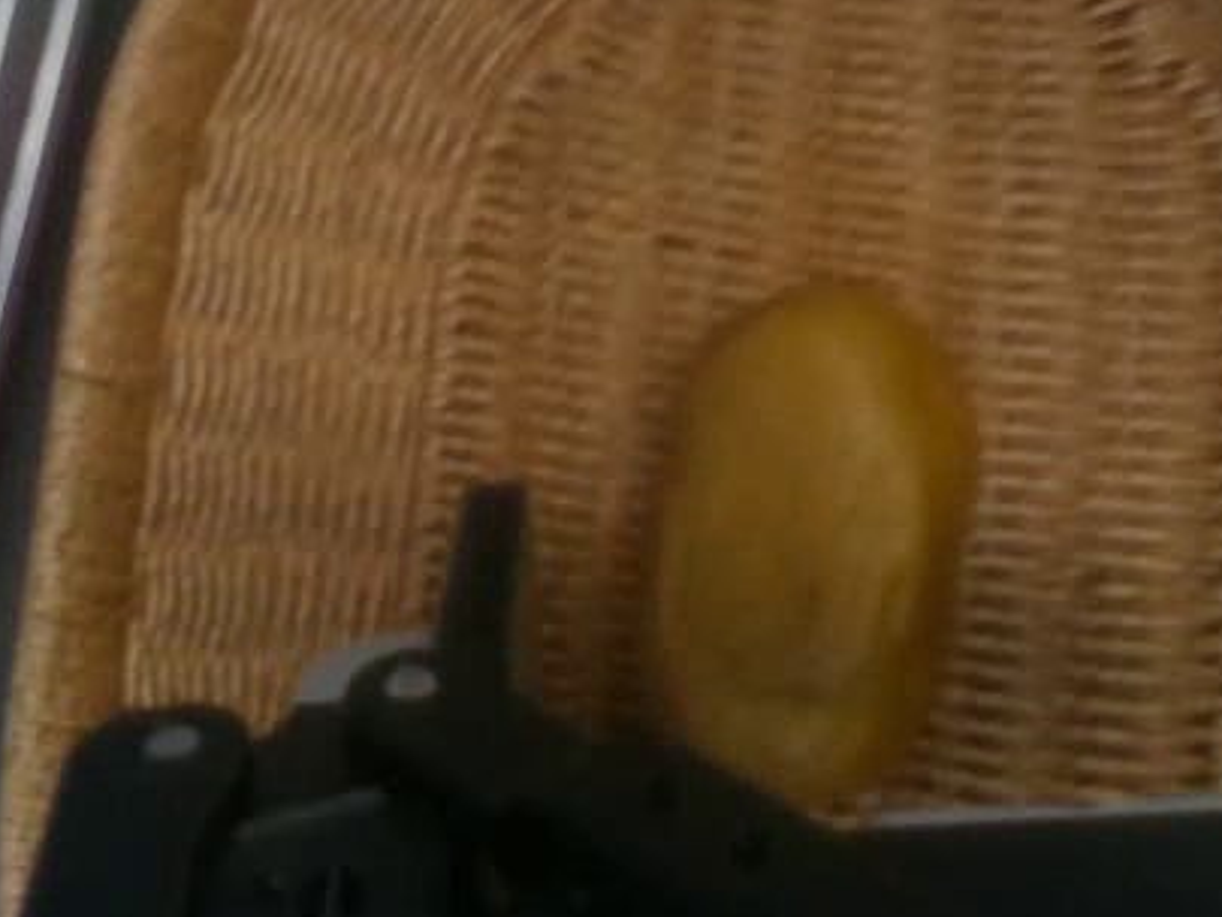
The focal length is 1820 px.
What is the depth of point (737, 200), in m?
0.371
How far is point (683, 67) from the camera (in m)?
0.379
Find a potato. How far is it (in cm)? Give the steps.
Position in the image: (810, 529)
Edge pixels: (658, 508), (953, 573)
Size in the image = sqrt((953 - 658)^2 + (573 - 508)^2) = 302 px
Physical size ≈ 5.6 cm
Distance = focal length * physical size / size in the image = 1820 * 5.6 / 302 = 33.7 cm
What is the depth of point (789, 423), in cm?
33.4
